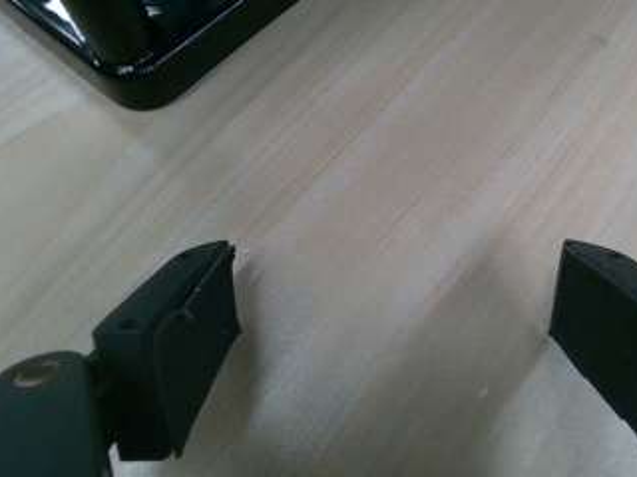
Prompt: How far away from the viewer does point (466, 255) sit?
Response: 11.1 centimeters

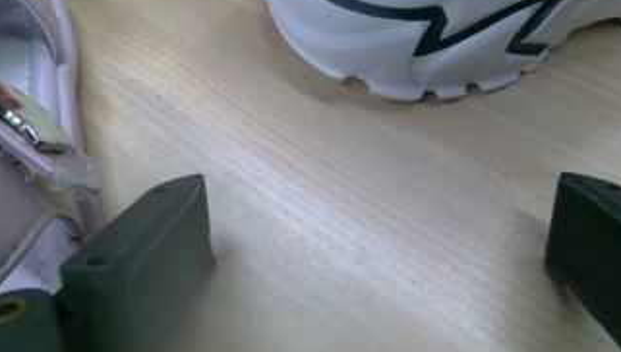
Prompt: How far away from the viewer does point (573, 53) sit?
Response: 12.5 centimeters

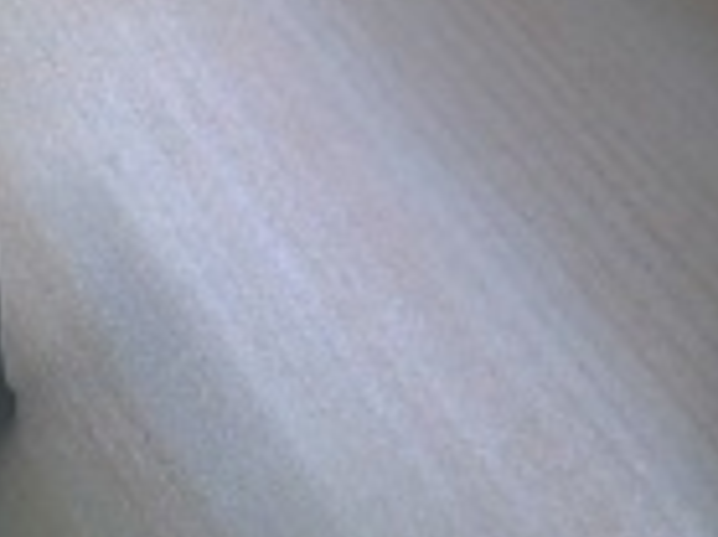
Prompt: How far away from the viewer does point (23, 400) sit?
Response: 10.4 centimeters

